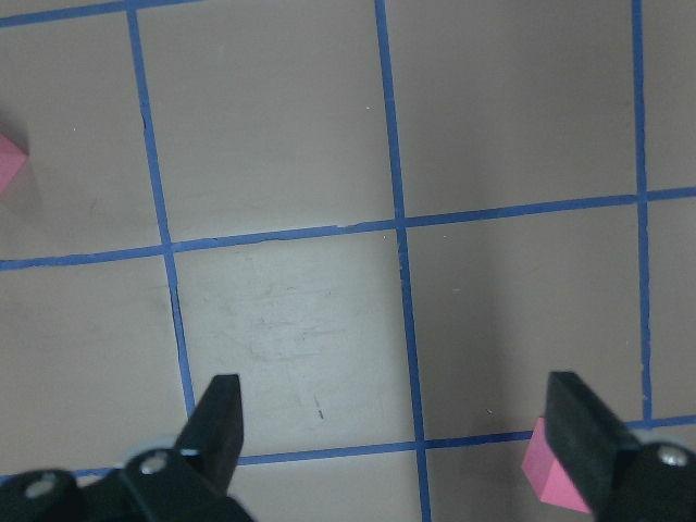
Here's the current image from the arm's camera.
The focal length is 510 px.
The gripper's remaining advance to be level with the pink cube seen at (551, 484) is 28.3 cm.
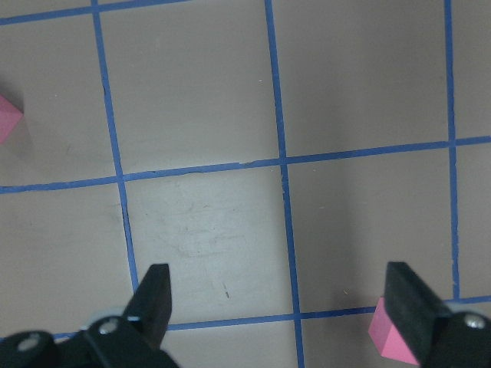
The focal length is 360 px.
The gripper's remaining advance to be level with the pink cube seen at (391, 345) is 28.4 cm.
